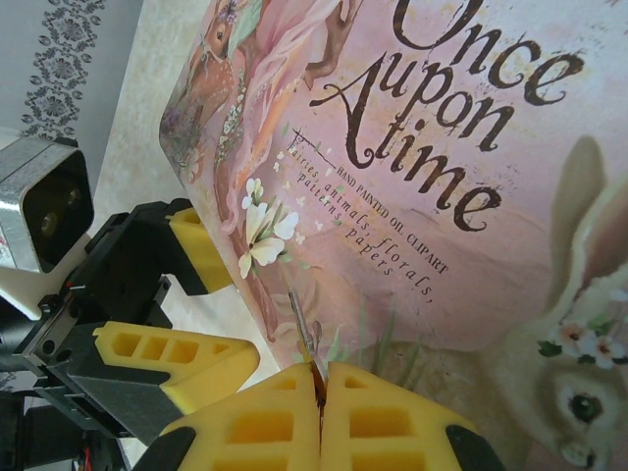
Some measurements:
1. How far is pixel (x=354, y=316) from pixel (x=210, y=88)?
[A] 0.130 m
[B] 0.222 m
[A] 0.130 m
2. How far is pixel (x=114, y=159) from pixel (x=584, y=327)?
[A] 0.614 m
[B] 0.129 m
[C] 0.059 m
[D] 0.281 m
[A] 0.614 m
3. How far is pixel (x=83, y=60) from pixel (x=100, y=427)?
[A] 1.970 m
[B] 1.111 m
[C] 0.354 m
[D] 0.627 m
[D] 0.627 m
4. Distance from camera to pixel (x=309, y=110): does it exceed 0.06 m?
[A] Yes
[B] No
[A] Yes
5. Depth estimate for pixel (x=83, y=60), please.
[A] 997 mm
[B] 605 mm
[B] 605 mm
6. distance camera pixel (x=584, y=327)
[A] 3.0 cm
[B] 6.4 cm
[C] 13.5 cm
[B] 6.4 cm
